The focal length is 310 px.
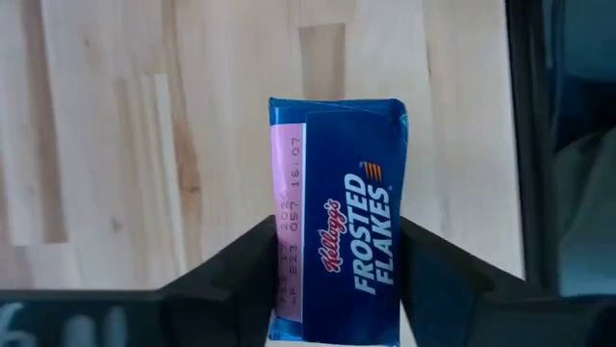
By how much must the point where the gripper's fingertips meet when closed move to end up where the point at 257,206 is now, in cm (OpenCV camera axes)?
(-4.5, 0.1, 9.9)

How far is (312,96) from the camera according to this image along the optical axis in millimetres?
203

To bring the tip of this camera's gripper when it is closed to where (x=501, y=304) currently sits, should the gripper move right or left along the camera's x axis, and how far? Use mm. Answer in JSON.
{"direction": "right", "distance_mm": 23}

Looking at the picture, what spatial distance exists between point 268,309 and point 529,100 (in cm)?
20.1

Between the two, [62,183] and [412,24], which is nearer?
[412,24]

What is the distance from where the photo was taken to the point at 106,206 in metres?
0.217

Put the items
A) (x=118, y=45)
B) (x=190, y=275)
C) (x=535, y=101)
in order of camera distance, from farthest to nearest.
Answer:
(x=118, y=45), (x=535, y=101), (x=190, y=275)

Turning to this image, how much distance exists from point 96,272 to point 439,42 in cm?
28.0

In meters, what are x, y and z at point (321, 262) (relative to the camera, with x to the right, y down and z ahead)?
(0.003, 0.023, 0.083)

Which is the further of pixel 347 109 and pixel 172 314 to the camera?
pixel 347 109

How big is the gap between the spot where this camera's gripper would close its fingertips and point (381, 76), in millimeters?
127

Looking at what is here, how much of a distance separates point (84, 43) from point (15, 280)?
0.582ft

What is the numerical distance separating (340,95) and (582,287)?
0.637ft

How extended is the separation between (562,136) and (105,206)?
30.8 cm

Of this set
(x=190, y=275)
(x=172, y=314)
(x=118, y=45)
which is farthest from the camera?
(x=118, y=45)

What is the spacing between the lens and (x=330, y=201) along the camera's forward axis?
82mm

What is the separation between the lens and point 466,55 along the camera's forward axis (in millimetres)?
195

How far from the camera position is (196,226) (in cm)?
21.3

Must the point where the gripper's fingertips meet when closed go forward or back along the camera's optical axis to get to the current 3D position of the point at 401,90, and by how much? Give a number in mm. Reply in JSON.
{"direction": "forward", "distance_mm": 89}

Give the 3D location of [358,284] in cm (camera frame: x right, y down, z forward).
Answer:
(1.3, 2.9, 8.2)

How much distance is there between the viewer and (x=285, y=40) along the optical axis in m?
0.203

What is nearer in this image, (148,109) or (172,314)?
(172,314)

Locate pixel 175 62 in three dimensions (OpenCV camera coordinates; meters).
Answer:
(-0.091, -0.077, 0.210)

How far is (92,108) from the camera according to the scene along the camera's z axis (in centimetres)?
21.6

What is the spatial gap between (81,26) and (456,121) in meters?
0.262

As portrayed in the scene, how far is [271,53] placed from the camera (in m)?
0.204

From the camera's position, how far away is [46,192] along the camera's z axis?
8.68 inches
